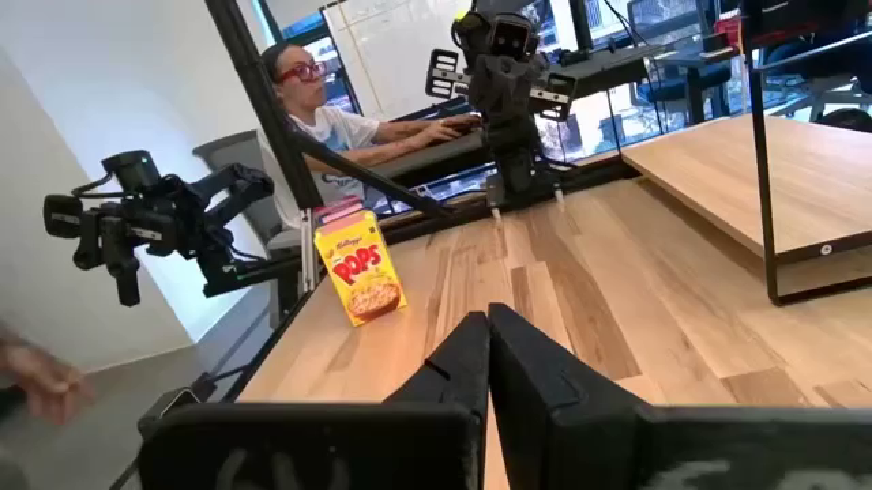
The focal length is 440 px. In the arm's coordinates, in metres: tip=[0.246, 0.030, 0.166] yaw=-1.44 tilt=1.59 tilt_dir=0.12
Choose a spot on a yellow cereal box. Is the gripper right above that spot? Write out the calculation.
Yellow cereal box: at (349, 242)
Going straight down, the gripper lands: below the image
Offset right in the image ≈ -0.149 m
Offset up in the image ≈ 0.392 m
Image right, in the arm's axes = (cos(yaw), sin(yaw)) = (cos(-1.44), sin(-1.44)) = (0.130, -0.991)
Image up, in the arm's axes = (-sin(yaw), cos(yaw)) = (0.991, 0.130)
Move = offset right × image right + offset up × image up = -0.149 × (0.130, -0.991) + 0.392 × (0.991, 0.130) = (0.369, 0.199) m
Target = tip + move = (0.246, 0.030) + (0.369, 0.199) = (0.615, 0.229) m
Length of the move = √(0.369² + 0.199²) = 0.419 m
Lined up (within 0.02 m)? 0.419 ≥ 0.02, so no
